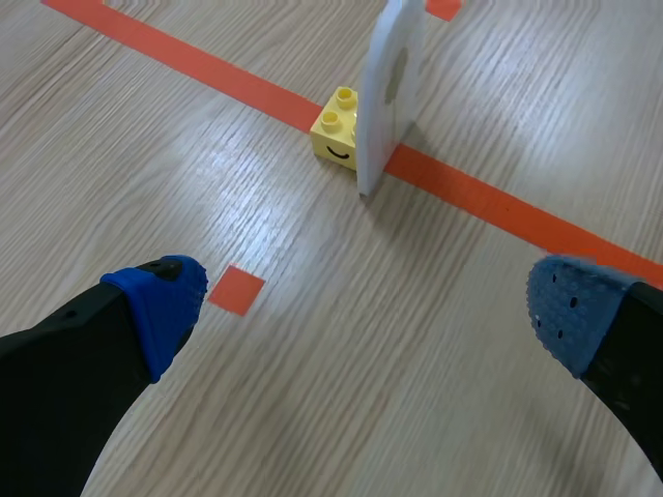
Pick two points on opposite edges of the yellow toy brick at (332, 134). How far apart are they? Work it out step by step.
Actual size ~ 3.3 cm
Opposite edges: (332, 161), (334, 93)
Size in the image = sqrt((334 - 332)**2 + (161 - 93)**2) = 68 px
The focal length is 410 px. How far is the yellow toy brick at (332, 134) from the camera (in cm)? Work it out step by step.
Distance from the camera = focal length * actual size / size in the image = 410 * 3.3 / 68 = 19.9 cm
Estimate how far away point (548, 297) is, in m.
0.099
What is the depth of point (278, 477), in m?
0.161
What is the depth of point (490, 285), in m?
0.185
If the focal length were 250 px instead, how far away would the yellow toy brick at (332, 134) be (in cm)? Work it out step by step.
Distance from the camera = focal length * actual size / size in the image = 250 * 3.3 / 68 = 12.1 cm
